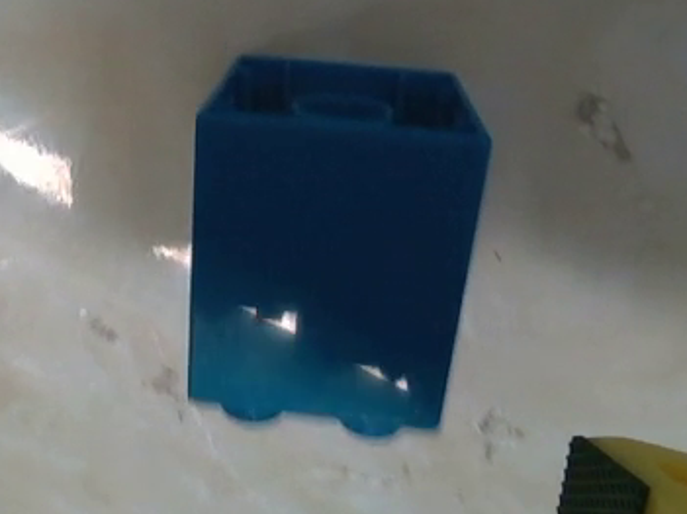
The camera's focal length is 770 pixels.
**Question:** Test: the blue brick seen at (339, 172) width greater than 1 centimeter?
**Answer:** yep

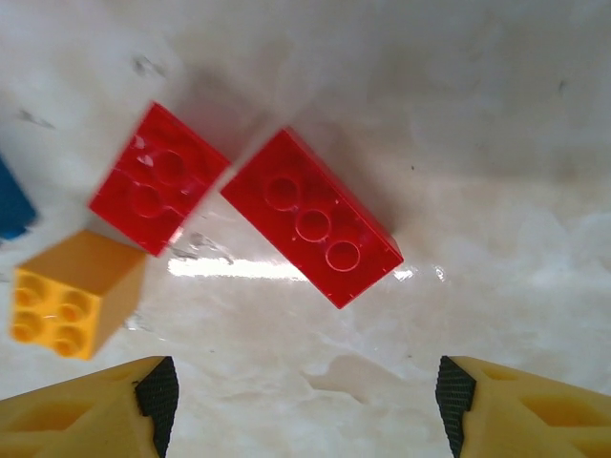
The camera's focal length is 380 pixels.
**Question:** Test: the square yellow brick seen at (77, 290) width greater than 9 centimeters?
**Answer:** nope

